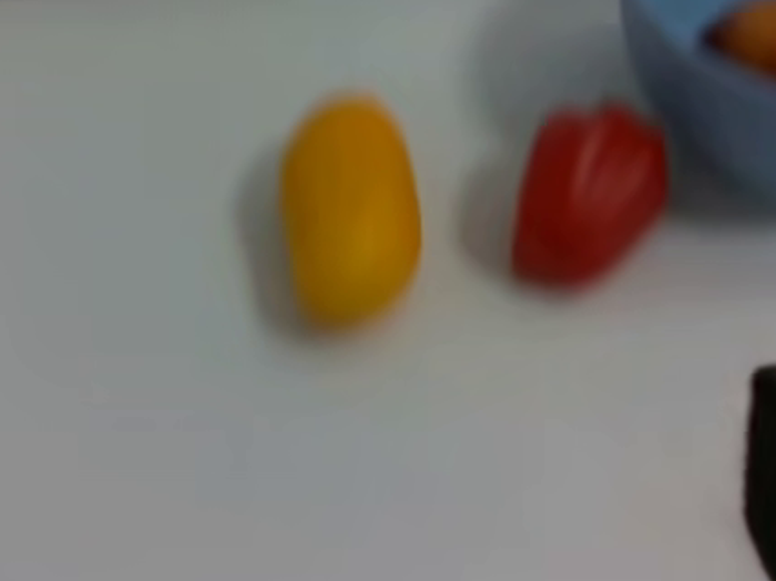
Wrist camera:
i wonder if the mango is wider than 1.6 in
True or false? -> True.
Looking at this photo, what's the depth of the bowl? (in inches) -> 16.5 in.
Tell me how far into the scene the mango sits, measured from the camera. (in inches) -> 16.7 in.
